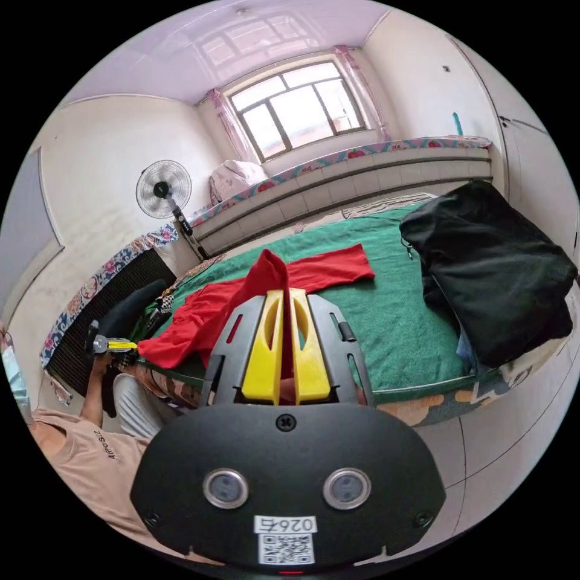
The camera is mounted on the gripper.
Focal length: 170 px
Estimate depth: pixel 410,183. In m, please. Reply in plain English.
It's about 1.36 m away.
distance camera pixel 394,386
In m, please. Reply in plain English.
Estimated at 0.27 m.
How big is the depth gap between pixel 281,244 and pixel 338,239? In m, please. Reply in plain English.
Around 0.19 m, I think.
